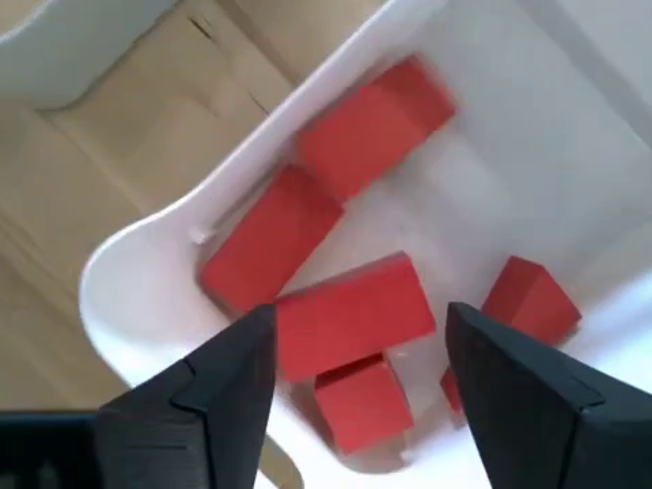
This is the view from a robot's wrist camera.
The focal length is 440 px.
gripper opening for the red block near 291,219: 2.9 cm
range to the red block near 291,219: 17.7 cm
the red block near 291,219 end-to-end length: 6.0 cm
